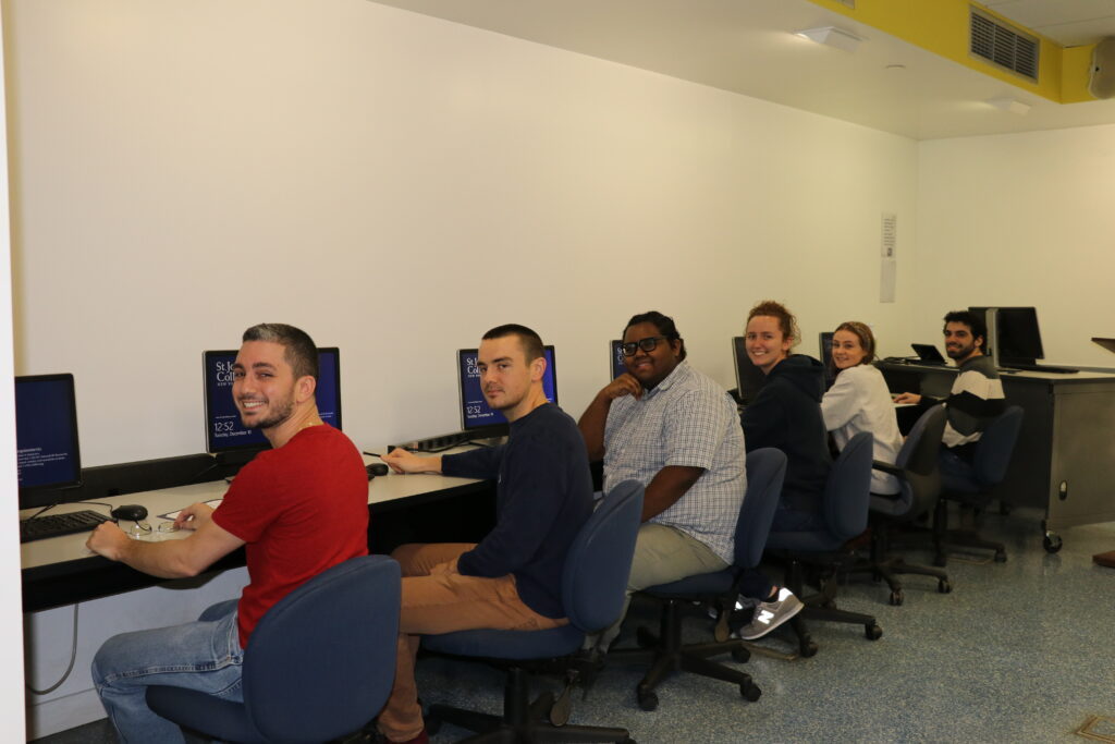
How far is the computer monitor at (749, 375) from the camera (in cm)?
561.3
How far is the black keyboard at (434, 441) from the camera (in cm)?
407.0
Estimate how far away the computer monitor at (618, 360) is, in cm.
484.8
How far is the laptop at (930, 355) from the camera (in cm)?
686.7
